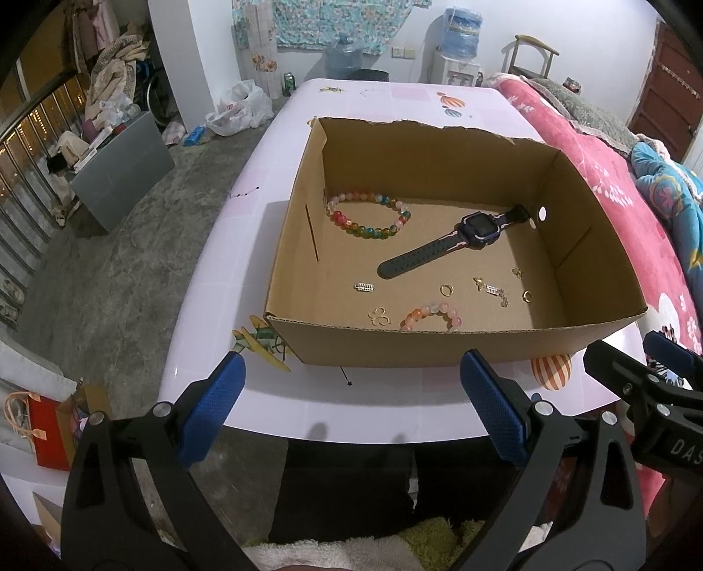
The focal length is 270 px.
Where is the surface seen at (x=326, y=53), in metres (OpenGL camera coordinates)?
(-0.192, 1.573, -1.383)

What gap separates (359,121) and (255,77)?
1.859 metres

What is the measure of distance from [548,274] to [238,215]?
0.400 meters

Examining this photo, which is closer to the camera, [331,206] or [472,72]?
[331,206]

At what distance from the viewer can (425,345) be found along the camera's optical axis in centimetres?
15.2

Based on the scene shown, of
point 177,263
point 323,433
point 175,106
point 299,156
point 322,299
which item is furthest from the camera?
point 175,106

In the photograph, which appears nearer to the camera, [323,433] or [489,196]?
[323,433]

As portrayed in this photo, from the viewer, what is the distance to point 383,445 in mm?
198

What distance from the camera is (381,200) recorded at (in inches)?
12.76

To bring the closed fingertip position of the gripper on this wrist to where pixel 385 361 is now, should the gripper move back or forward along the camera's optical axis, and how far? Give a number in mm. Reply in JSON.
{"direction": "forward", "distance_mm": 69}

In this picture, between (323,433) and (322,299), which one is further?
(322,299)

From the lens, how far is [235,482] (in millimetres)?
542

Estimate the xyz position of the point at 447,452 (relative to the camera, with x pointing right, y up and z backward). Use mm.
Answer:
(86, -157, -198)

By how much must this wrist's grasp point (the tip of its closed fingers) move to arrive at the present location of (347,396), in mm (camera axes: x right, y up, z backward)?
(-5, -67, -86)

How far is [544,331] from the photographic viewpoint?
0.435 ft

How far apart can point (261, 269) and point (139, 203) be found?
4.408ft

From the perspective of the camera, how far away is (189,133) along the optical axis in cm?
137.2

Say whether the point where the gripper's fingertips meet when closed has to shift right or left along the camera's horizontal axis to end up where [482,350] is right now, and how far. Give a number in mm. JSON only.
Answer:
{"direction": "right", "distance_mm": 91}

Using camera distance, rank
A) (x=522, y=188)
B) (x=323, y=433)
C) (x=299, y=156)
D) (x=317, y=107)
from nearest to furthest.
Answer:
(x=323, y=433), (x=522, y=188), (x=299, y=156), (x=317, y=107)

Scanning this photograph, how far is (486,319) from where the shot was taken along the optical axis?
248 millimetres

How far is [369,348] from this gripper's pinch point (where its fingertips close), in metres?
0.035

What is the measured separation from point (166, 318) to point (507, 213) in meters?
0.973

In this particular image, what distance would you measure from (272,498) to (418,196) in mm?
792

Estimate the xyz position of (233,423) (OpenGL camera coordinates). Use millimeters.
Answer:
(-109, -131, -202)

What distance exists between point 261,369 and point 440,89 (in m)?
0.741

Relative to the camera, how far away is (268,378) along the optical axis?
22.4cm

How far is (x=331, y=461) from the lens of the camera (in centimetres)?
19.3
